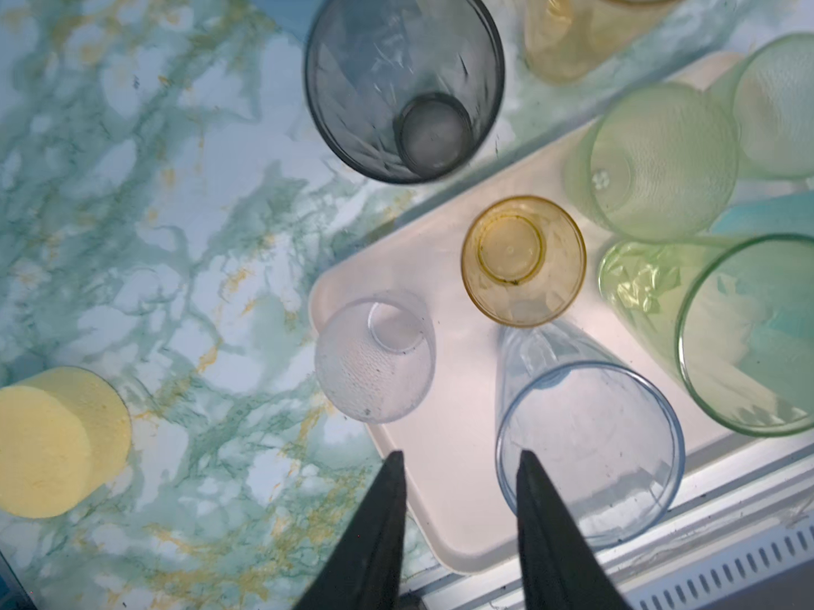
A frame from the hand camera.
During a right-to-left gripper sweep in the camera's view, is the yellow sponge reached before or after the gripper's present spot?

after

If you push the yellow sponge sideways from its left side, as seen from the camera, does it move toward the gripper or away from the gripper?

toward the gripper

